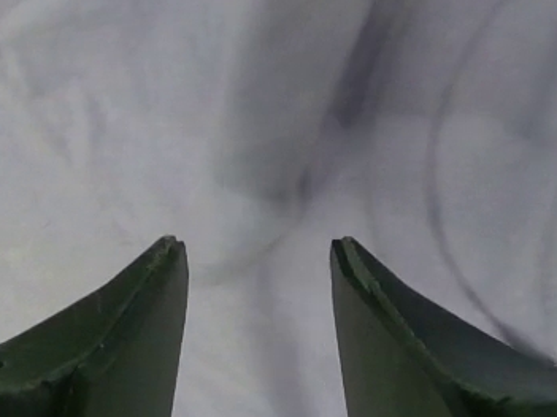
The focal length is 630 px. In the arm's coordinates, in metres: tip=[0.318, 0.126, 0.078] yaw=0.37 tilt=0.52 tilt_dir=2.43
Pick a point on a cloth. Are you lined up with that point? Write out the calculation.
Cloth: at (64, 26)
Going straight down, the gripper lands at: (307, 153)
Gap right in the picture: about -0.082 m
Gap up in the picture: about 0.037 m
Picture right, in the arm's axes = (cos(yaw), sin(yaw)) = (cos(0.37), sin(0.37)) = (0.932, 0.362)
Picture up, in the arm's axes = (-sin(yaw), cos(yaw)) = (-0.362, 0.932)
Move = gap right * picture right + gap up * picture up = -0.082 * (0.932, 0.362) + 0.037 * (-0.362, 0.932) = (-0.090, 0.005) m
Target = tip + move = (0.318, 0.126) + (-0.090, 0.005) = (0.228, 0.131) m
Length of the move = sqrt((-0.090)^2 + 0.005^2) = 0.090 m
Lined up (within 0.02 m)? 0.090 >= 0.02, so no
